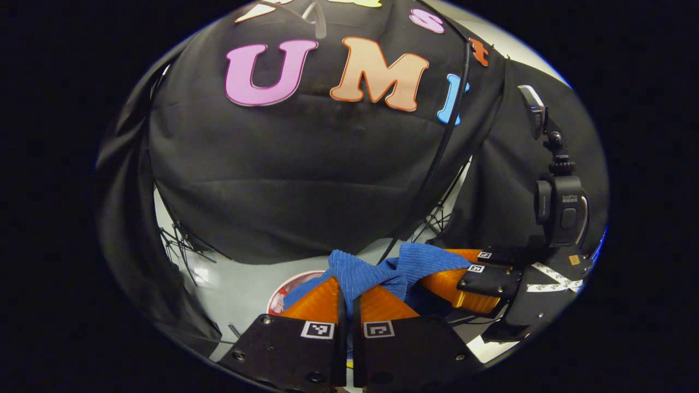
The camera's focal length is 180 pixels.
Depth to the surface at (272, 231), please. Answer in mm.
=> 724 millimetres
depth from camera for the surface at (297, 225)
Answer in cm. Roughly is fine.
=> 74 centimetres
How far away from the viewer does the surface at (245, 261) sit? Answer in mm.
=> 815 millimetres
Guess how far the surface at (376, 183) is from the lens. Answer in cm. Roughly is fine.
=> 72 centimetres
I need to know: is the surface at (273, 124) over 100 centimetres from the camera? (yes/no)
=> No
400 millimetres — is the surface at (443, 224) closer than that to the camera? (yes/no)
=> No
